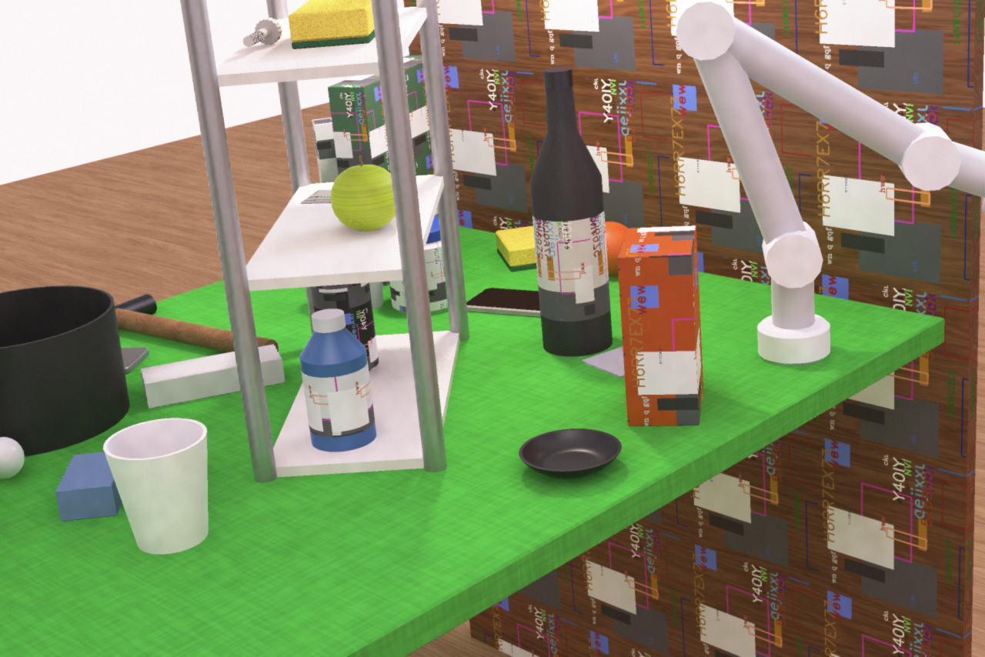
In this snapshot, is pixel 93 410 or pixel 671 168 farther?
pixel 671 168

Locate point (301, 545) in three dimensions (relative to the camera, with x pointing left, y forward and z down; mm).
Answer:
(158, 1237, 179)

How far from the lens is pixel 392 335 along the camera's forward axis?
168.0cm

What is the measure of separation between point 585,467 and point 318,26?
461 mm

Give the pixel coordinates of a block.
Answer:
(205, 377)

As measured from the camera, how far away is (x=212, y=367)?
1578 mm

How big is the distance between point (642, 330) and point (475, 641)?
1.217 m

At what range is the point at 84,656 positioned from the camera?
1.098m

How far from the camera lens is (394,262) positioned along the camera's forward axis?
1.317 m

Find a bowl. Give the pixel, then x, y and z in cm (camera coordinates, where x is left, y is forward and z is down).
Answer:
(570, 452), at (-7.1, 135.3, 11.3)

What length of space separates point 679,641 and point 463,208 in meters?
0.692

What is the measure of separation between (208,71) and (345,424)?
0.347 m

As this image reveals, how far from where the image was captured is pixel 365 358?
1384 mm

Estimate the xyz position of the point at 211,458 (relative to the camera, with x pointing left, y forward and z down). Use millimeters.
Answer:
(268, 1423, 124)

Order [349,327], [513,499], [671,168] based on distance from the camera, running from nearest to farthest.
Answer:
[513,499] → [349,327] → [671,168]

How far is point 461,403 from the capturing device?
1.499 m

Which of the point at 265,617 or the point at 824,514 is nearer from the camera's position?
the point at 265,617

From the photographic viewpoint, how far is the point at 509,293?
70.59 inches

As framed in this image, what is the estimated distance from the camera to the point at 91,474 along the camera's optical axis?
1.337 meters
